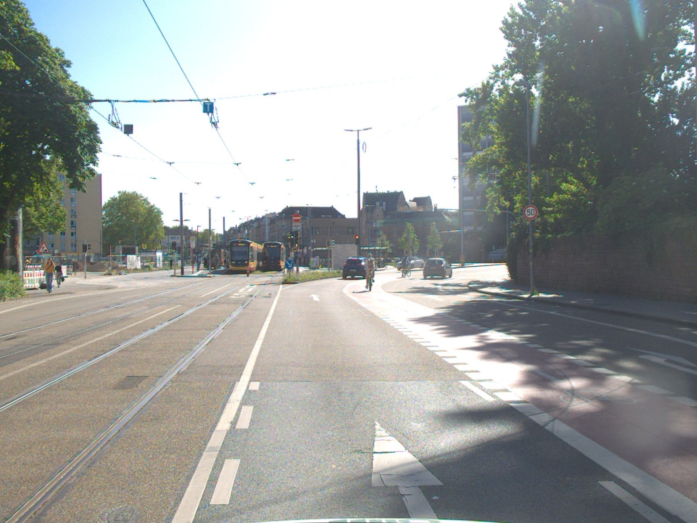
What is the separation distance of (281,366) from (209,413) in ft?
10.7

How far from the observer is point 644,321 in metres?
17.9

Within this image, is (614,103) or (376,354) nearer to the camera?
(376,354)

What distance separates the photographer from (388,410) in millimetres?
7264

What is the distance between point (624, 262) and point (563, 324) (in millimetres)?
10667

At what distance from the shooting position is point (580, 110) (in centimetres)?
3851

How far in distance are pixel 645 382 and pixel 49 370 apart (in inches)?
324

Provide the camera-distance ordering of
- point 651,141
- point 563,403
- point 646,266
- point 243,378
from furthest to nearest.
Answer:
1. point 651,141
2. point 646,266
3. point 243,378
4. point 563,403

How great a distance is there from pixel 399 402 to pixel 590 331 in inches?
350

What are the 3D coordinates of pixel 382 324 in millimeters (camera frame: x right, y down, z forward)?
(832, 1468, 17271)

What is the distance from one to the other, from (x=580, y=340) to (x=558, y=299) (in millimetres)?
13337

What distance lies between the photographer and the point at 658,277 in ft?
78.9

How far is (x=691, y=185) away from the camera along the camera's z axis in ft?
90.2

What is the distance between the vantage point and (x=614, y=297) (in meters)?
26.1

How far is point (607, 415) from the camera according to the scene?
7052 millimetres

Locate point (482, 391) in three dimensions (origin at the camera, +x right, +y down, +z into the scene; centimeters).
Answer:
(159, 147, 838)

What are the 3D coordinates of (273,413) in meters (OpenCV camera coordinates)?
(-0.75, 1.46, 7.11)

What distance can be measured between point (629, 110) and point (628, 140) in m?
1.30

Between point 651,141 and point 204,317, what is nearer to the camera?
point 204,317

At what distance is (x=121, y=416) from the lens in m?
7.08

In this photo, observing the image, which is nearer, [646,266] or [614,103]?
[646,266]

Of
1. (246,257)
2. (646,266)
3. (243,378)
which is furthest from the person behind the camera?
(246,257)

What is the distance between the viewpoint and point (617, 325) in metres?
17.4
